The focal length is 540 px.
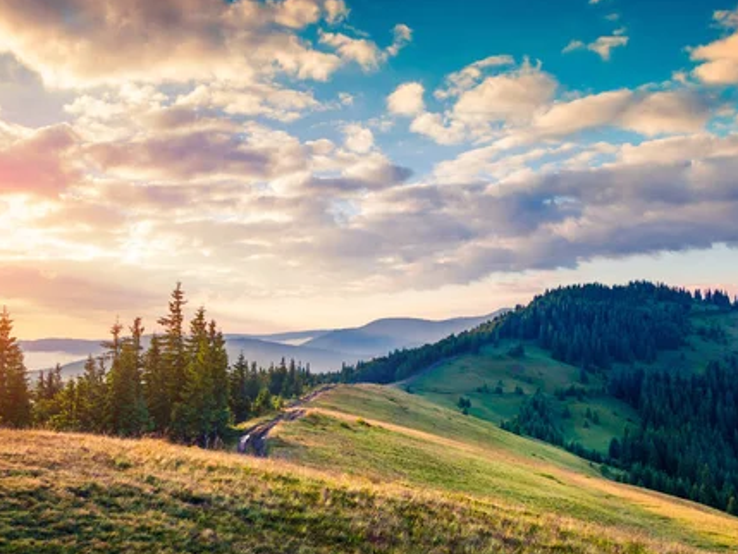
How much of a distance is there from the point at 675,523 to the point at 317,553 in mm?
42512

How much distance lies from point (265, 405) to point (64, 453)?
56.1 metres

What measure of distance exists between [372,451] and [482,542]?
2673 cm

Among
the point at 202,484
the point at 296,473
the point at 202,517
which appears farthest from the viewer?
the point at 296,473

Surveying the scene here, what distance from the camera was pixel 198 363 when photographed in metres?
53.4

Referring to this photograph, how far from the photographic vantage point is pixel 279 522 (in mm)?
20048

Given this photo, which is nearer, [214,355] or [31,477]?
[31,477]

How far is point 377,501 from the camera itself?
77.8 ft

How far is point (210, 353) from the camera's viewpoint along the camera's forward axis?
59.3 metres

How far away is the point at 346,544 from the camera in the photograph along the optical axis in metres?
19.1

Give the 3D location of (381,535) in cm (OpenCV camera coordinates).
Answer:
(35, 949, 2026)

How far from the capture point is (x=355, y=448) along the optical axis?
153 feet

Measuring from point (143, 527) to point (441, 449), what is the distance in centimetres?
4426

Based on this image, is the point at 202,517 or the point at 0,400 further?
the point at 0,400

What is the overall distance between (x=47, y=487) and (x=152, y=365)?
41567 millimetres

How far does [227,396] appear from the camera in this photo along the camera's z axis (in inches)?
2520

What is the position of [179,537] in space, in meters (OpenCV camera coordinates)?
(-6.06, 8.32, 17.04)

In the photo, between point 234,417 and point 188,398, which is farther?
point 234,417

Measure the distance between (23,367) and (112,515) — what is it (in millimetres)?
46266

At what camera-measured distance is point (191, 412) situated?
169ft

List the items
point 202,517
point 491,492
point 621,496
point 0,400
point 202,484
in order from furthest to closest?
point 621,496
point 0,400
point 491,492
point 202,484
point 202,517

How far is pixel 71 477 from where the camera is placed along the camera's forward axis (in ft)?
65.3

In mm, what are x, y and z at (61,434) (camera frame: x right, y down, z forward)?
(-18587, 9574, 31388)
